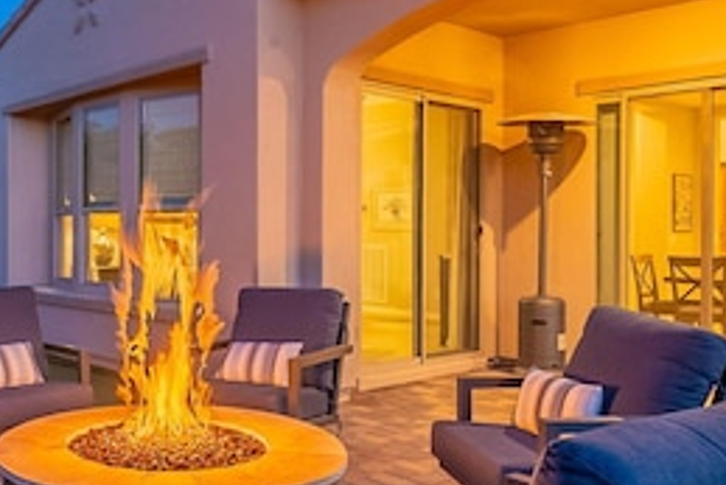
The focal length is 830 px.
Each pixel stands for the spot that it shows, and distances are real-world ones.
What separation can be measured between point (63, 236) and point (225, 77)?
3497 millimetres

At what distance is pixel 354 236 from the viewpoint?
6937 millimetres

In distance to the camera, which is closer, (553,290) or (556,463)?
(556,463)

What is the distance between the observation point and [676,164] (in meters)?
8.97

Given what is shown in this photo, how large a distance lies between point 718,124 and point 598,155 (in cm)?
118

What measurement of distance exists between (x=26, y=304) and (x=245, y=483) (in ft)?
9.12

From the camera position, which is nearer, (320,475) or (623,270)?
(320,475)

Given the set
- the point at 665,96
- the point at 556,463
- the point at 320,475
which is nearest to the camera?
the point at 556,463

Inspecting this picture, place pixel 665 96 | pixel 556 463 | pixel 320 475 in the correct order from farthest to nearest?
pixel 665 96, pixel 320 475, pixel 556 463

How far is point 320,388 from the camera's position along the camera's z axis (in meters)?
5.24

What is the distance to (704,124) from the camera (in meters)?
7.98

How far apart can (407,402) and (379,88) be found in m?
2.71

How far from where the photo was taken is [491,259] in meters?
8.97

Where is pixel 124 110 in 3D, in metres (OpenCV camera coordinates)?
(-2.34, -1.30, 7.85)

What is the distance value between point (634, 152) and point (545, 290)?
150 centimetres

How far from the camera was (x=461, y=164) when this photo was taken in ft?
28.5

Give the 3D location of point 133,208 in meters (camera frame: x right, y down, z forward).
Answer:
(-2.23, -0.33, 7.80)

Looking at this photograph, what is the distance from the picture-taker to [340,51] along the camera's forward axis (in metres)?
6.55

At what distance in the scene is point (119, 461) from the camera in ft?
10.1

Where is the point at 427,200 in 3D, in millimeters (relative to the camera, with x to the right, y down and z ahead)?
(544, -407, 8307)

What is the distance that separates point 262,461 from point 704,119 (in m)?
6.03

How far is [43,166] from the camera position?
367 inches
